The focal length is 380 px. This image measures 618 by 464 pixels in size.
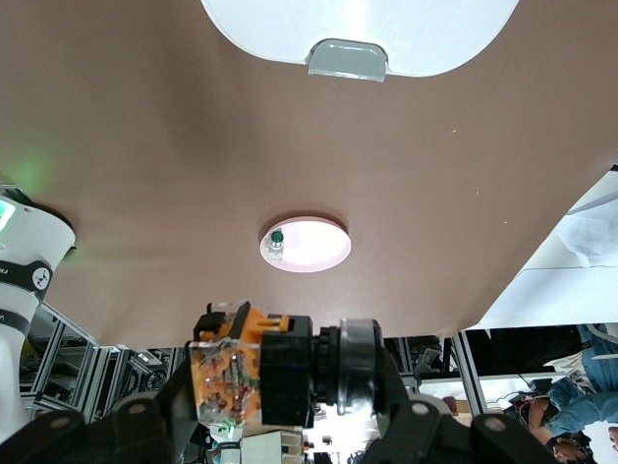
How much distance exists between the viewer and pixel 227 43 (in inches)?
17.39

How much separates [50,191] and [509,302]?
44.11 inches

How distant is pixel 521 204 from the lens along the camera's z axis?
697mm

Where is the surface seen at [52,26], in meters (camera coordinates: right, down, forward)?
(-0.280, -0.225, 0.420)

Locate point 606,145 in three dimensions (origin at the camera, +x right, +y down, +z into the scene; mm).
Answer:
(464, -136, 585)

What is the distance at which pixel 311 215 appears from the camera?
702 millimetres

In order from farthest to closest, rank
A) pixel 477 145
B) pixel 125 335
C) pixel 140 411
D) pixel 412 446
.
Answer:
1. pixel 125 335
2. pixel 477 145
3. pixel 140 411
4. pixel 412 446

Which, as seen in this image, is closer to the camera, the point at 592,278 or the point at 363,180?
the point at 363,180

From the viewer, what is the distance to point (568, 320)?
1208 millimetres

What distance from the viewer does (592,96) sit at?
516mm

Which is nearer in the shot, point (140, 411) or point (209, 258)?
point (140, 411)

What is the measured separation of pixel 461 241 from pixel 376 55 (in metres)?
0.576

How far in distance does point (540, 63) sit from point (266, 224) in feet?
1.599

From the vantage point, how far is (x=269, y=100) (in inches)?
19.88

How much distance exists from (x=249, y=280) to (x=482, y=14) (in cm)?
71.9

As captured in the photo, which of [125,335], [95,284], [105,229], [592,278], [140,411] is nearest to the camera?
[140,411]

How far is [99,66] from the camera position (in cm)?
45.9

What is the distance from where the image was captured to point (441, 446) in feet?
0.332

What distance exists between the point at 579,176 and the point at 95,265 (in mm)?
947

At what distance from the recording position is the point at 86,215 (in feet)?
2.227

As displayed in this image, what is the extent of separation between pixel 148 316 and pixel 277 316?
98.9cm

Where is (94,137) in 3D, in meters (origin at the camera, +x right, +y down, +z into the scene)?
(-0.303, -0.134, 0.540)

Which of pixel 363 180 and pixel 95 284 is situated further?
pixel 95 284
